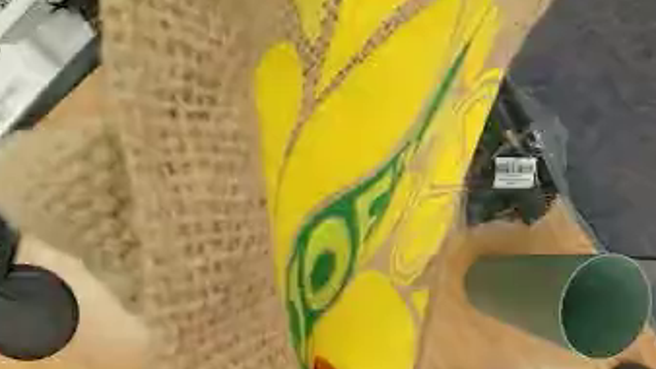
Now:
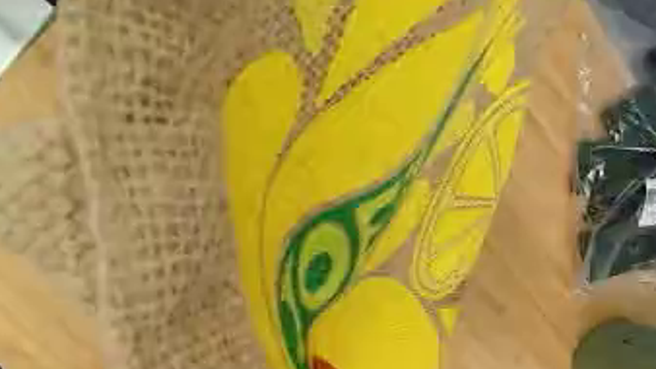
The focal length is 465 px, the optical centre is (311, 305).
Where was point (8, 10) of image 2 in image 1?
[52, 42]
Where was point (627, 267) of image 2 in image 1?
[492, 216]
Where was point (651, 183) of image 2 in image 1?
[498, 160]
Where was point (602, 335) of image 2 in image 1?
[483, 265]
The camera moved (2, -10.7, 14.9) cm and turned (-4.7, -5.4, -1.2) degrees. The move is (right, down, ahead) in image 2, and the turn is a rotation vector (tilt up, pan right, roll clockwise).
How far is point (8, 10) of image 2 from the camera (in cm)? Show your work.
Same point in image 1: (52, 42)
Lens distortion: small
With the camera's turn undone = (52, 42) rotated by (4.7, 5.4, 1.2) degrees = (101, -2)
Parallax in x = 101 - 8 = 93 px
Pixels from centre = 101 - 311 = -210 px
Depth = (focal length * move right - pixels from centre * move ahead) / parallax = (465 * 2 - (-210) * 14.9) / 93 = (930 - (-3129)) / 93 = 4059 / 93 = 43.6 cm
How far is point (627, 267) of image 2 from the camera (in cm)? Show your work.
Same point in image 1: (492, 216)
Lens distortion: small
With the camera's turn undone = (492, 216) rotated by (4.7, 5.4, 1.2) degrees = (551, 175)
Parallax in y = 175 - 267 = -92 px
Pixels from centre = 175 - 305 = -130 px
Depth = (focal length * move down - pixels from centre * move ahead) / parallax = (465 * (-10.7) - (-130) * 14.9) / (-92) = (-4975.5 - (-1937)) / (-92) = -3038.5 / (-92) = 33.0 cm
